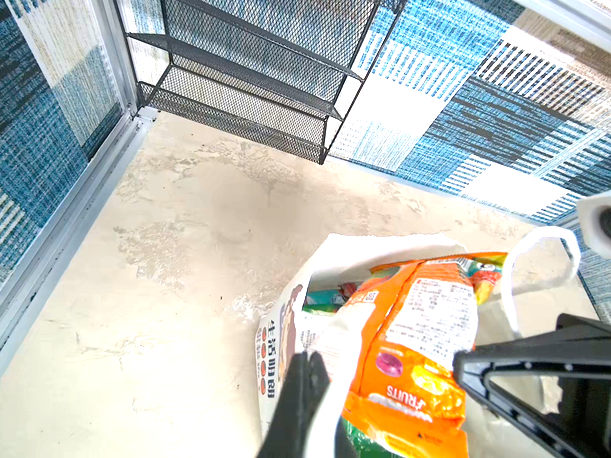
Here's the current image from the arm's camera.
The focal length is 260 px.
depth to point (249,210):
48.7cm
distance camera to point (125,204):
42.4cm
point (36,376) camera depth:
30.3cm
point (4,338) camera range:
31.5cm
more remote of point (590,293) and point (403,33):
Point (590,293)
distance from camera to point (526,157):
61.4cm
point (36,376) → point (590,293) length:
116.1cm
